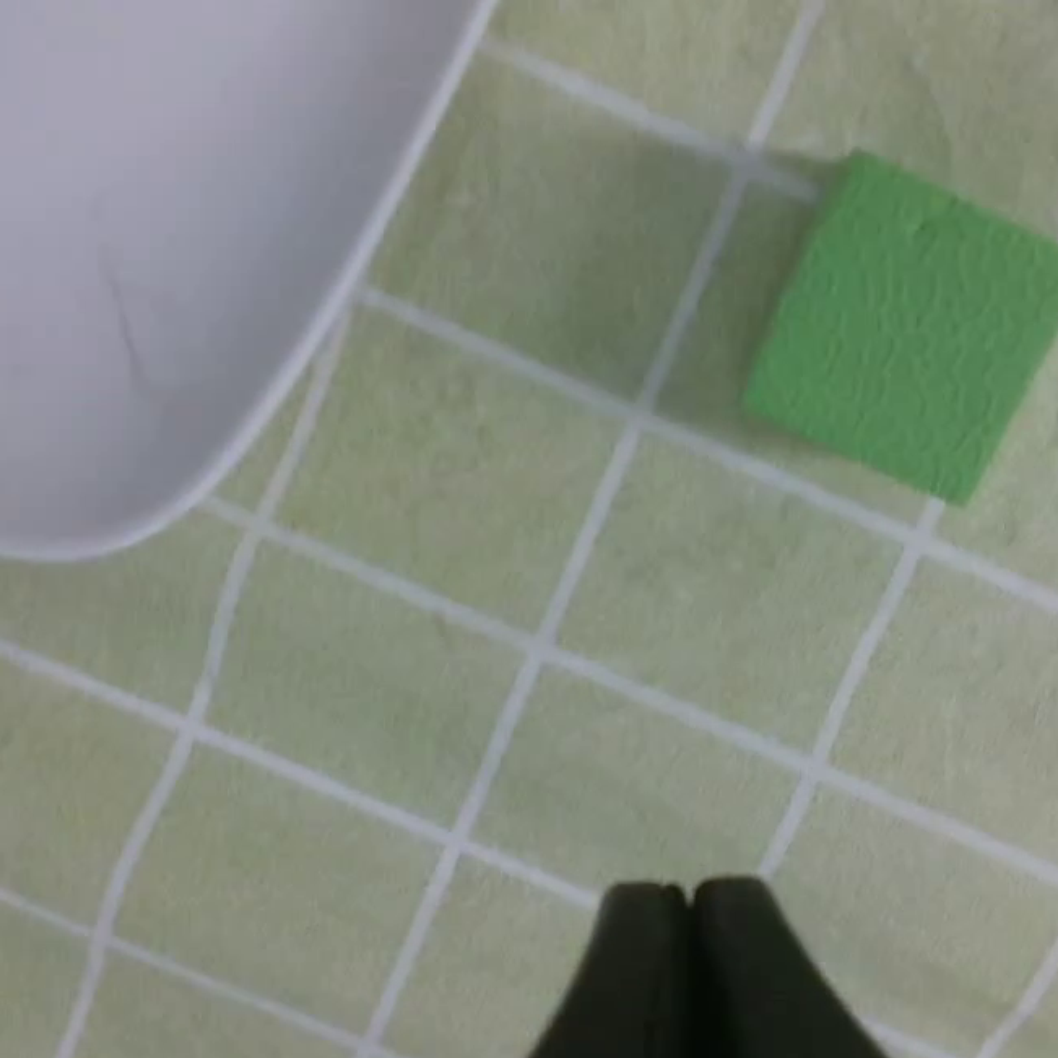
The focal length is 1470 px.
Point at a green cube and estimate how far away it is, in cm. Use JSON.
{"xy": [927, 298], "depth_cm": 18.5}
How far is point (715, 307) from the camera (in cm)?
22.1
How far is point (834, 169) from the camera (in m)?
0.21
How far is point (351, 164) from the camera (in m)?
0.21
